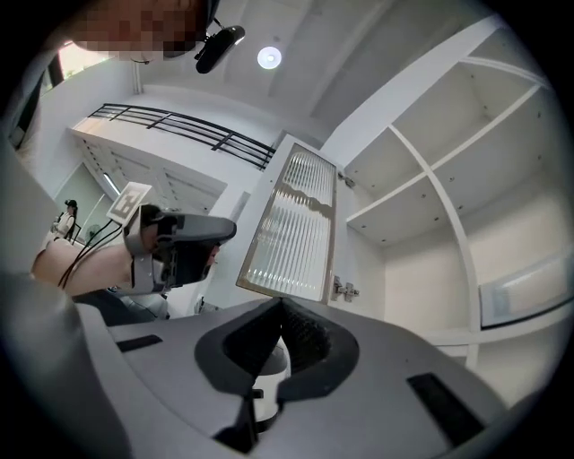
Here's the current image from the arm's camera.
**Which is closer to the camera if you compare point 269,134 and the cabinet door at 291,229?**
The cabinet door at 291,229.

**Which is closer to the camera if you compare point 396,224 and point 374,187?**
Point 396,224.

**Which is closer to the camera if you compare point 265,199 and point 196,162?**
Point 265,199.

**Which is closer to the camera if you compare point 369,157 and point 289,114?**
Point 369,157.

